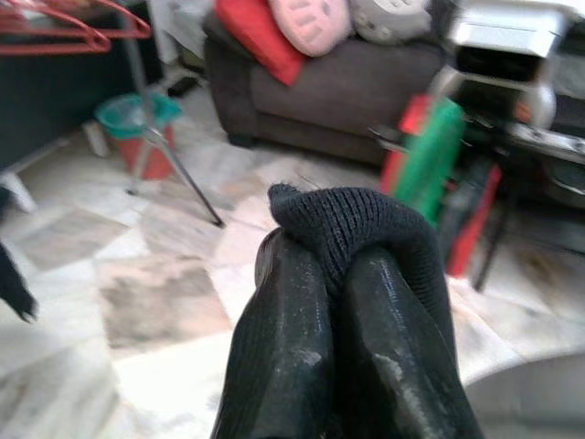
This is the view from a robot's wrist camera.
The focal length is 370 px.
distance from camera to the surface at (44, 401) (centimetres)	85.2
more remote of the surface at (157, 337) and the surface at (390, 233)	surface at (157, 337)
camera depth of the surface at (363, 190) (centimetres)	7.7
